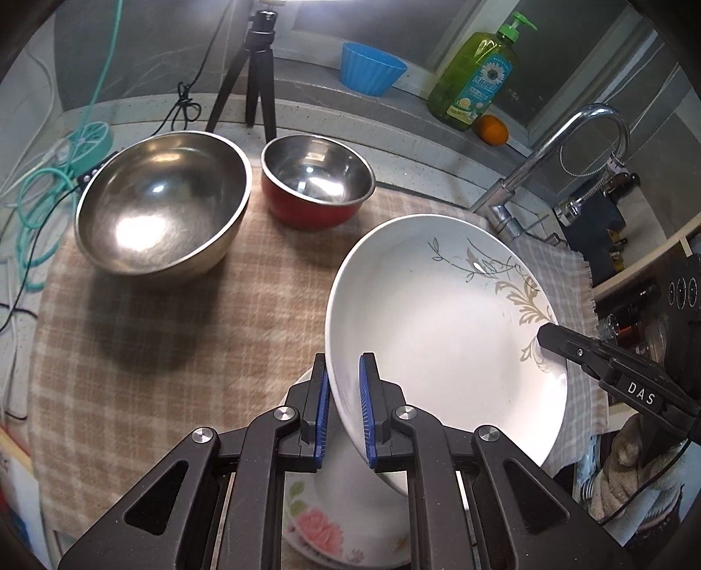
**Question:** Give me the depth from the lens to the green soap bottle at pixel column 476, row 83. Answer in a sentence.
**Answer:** The z-distance from the camera to the green soap bottle at pixel column 476, row 83 is 30.6 cm.

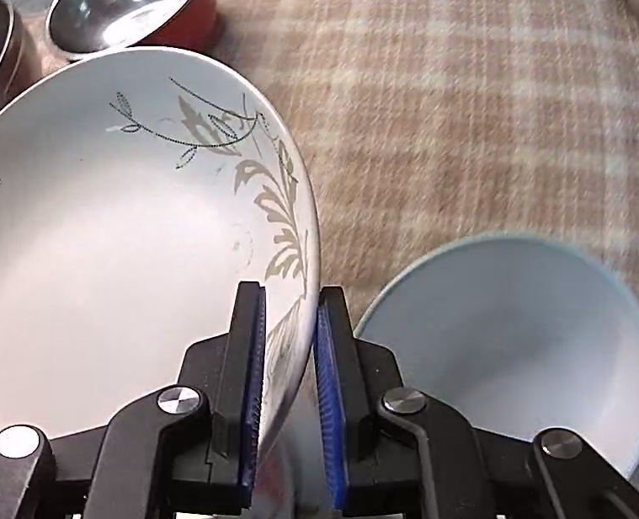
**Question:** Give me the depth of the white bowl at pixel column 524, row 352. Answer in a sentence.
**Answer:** The z-distance from the camera to the white bowl at pixel column 524, row 352 is 19.2 cm.

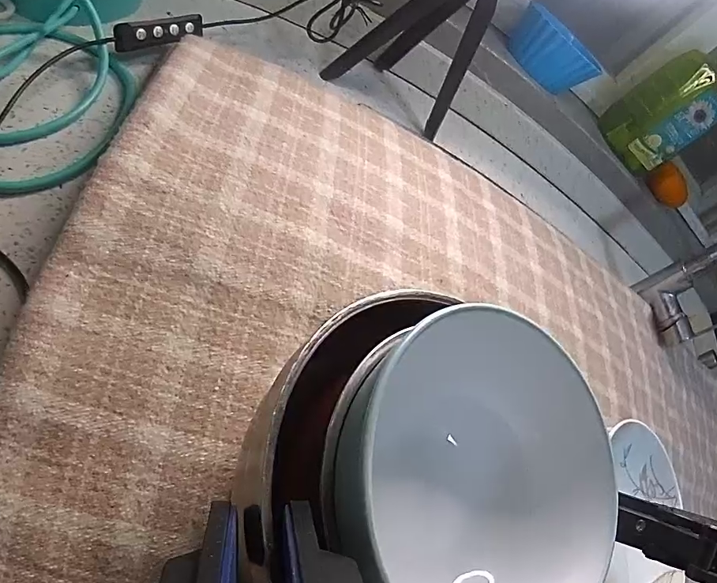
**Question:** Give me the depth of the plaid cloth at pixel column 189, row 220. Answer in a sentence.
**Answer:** The z-distance from the camera to the plaid cloth at pixel column 189, row 220 is 21.2 cm.

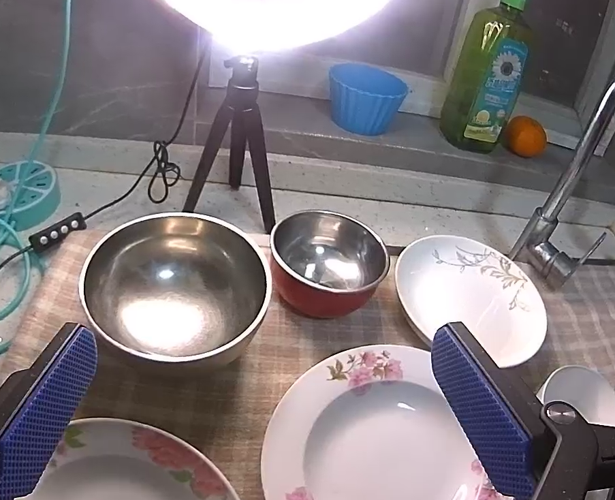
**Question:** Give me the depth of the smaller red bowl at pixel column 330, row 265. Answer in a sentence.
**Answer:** The z-distance from the camera to the smaller red bowl at pixel column 330, row 265 is 41.4 cm.

